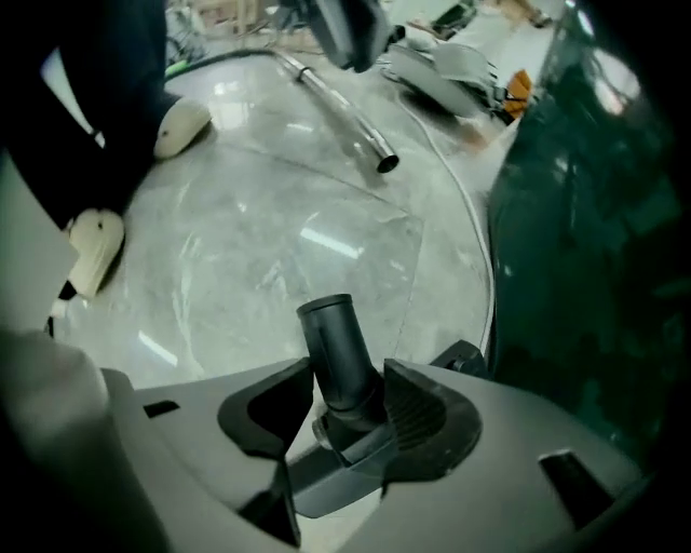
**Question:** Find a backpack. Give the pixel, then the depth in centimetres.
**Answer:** I can't tell, because I don't see any backpack.

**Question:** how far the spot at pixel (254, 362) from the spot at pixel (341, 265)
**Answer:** about 12.0 cm

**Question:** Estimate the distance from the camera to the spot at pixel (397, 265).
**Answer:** about 17.0 cm

